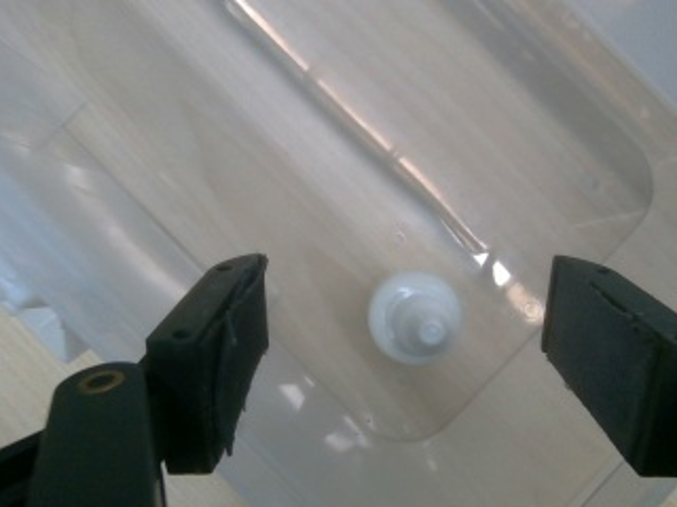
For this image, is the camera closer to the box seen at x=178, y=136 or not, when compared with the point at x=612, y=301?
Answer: no
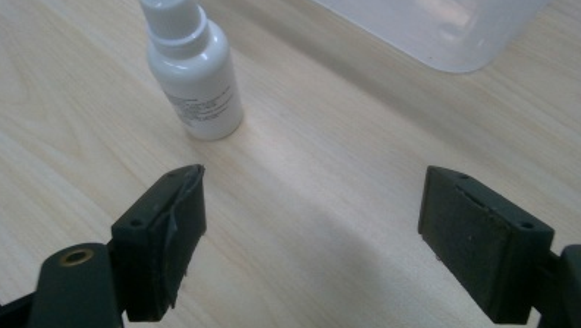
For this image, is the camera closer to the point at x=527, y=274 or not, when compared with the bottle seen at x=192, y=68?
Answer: yes
